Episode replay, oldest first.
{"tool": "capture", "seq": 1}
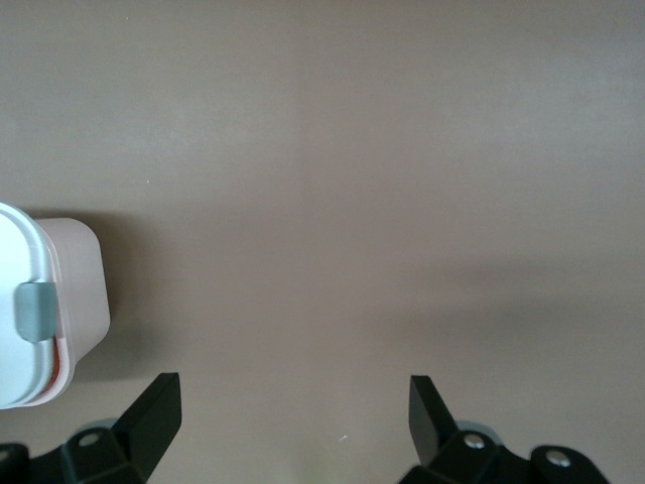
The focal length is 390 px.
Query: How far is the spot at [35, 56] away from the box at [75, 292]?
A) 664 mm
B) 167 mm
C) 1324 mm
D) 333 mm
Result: D
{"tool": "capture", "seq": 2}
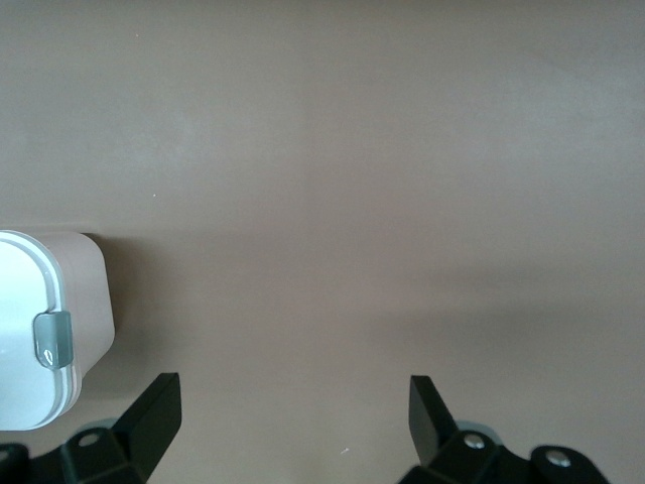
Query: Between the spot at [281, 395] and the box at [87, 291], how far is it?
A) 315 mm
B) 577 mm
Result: A
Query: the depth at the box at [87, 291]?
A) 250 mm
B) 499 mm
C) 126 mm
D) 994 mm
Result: B
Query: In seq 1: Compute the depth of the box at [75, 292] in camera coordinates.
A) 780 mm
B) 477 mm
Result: B
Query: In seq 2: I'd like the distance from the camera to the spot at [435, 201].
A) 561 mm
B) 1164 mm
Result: A
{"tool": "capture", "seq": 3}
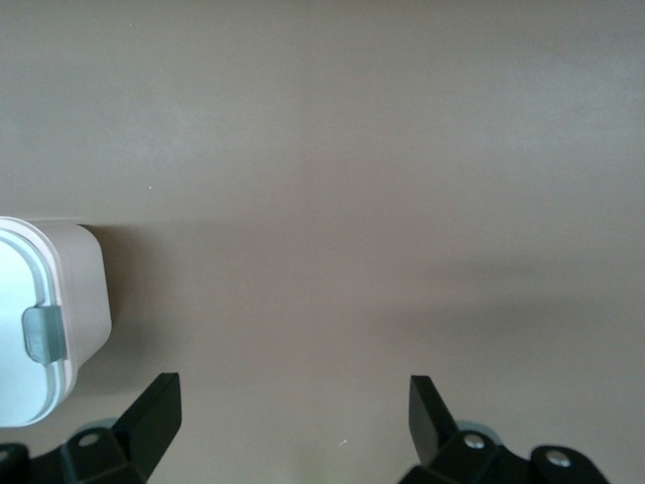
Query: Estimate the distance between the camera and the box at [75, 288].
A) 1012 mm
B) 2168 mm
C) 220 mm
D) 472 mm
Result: D
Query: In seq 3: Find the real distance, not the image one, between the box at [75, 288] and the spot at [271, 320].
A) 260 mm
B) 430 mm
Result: A
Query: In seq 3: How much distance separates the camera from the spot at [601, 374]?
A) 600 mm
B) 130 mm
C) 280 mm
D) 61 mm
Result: A
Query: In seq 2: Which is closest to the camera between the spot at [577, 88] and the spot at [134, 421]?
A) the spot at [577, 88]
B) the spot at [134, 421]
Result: B
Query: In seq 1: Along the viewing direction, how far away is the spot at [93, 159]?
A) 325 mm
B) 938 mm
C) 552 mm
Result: C
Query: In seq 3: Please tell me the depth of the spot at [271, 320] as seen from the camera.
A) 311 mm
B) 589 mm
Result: B
